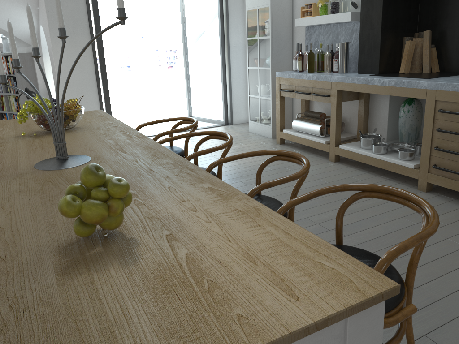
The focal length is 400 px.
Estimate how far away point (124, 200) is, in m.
1.15
